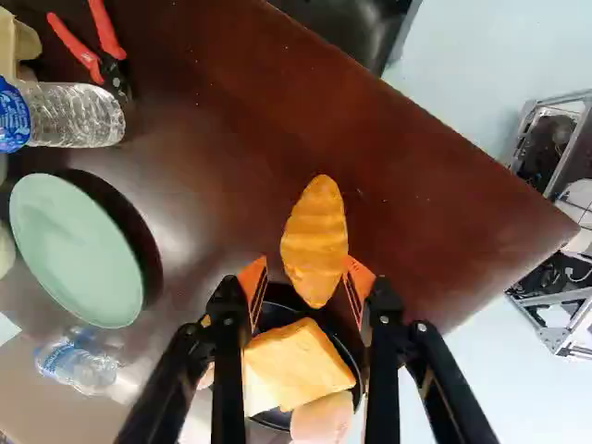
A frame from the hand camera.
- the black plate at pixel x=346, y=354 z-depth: 10.7in
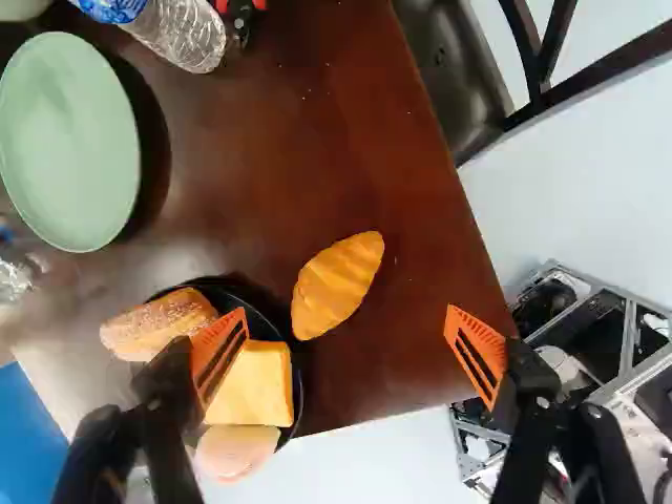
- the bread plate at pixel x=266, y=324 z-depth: 11.6in
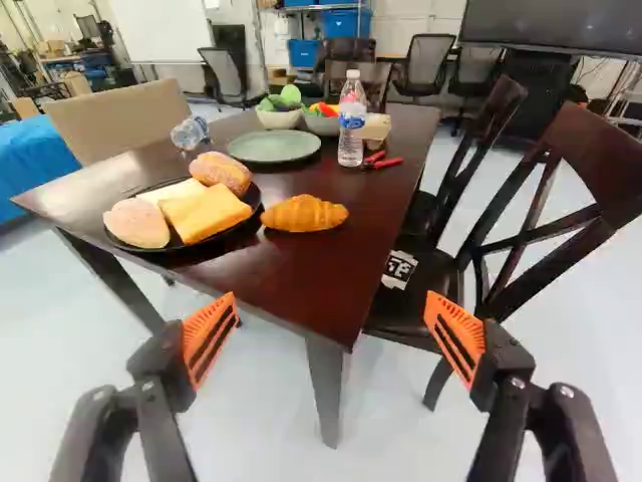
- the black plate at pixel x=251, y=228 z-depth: 15.9in
